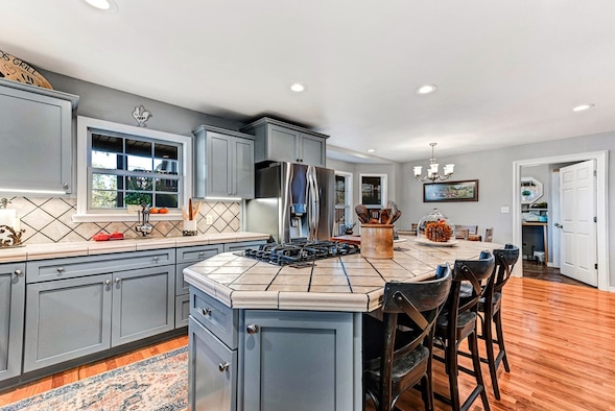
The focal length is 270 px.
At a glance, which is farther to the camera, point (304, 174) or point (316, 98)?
point (304, 174)

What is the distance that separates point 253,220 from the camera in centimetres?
354

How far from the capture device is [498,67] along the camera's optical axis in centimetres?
222

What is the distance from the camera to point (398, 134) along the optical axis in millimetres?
4234

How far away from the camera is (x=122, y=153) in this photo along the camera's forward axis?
2.84 m

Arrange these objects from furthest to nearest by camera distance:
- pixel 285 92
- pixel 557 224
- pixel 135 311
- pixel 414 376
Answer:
pixel 557 224 → pixel 285 92 → pixel 135 311 → pixel 414 376

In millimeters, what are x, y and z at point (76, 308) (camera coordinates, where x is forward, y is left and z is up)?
(2034, 1711, -764)

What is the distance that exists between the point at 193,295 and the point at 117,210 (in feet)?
6.78

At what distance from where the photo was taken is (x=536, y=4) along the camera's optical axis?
5.08ft

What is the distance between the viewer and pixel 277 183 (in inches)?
127

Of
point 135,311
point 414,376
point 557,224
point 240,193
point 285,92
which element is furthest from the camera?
point 557,224

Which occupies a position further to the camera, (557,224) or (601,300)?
(557,224)

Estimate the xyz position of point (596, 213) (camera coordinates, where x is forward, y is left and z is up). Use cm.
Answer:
(412, -449, -12)

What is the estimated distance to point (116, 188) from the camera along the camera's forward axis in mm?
2804

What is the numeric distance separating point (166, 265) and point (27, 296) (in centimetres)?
87

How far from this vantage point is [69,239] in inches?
96.4

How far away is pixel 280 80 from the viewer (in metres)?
2.52

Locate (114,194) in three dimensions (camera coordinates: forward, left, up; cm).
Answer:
(279, 196, 11)

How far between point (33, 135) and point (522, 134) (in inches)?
230

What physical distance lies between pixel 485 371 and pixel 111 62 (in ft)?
12.4

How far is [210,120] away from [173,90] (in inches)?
27.6

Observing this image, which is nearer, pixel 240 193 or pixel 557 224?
pixel 240 193

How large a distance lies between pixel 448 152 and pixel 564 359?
4223 millimetres
